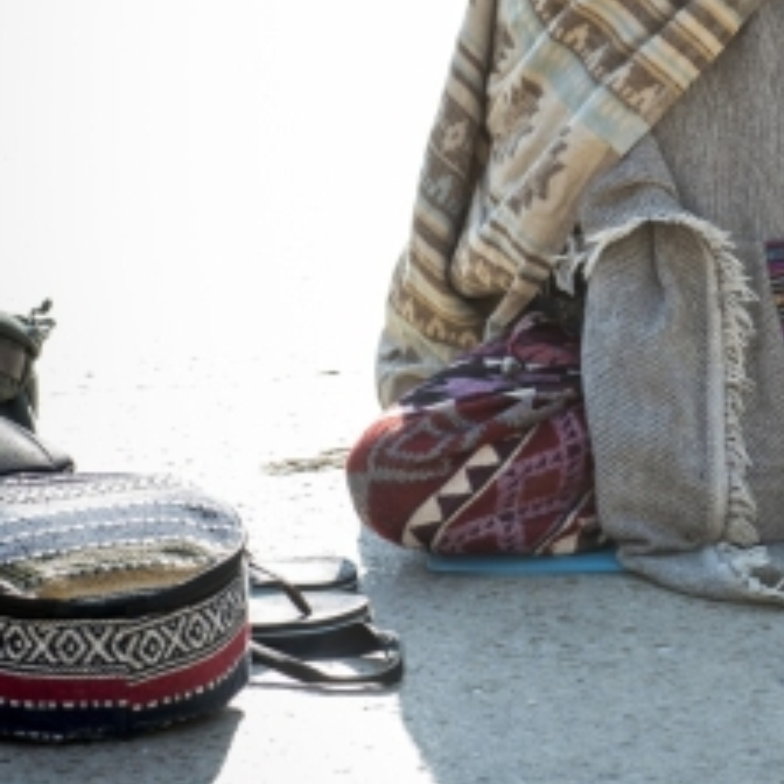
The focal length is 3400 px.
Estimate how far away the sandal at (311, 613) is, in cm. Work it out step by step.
Edge pixels: (250, 615), (371, 615)
Physical span: about 12.6 cm
Span in pixels = 371 - 250 = 121 px
Distance from the camera = focal length * physical span / span in pixels = 3400 * 12.6 / 121 = 354.0 cm
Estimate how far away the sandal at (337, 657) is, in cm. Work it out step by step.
Edge pixels: (254, 664), (403, 653)
Physical span: about 15.4 cm
Span in pixels = sqrt((403 - 254)^2 + (664 - 653)^2) = 149 px
Distance from the camera = focal length * physical span / span in pixels = 3400 * 15.4 / 149 = 351.4 cm
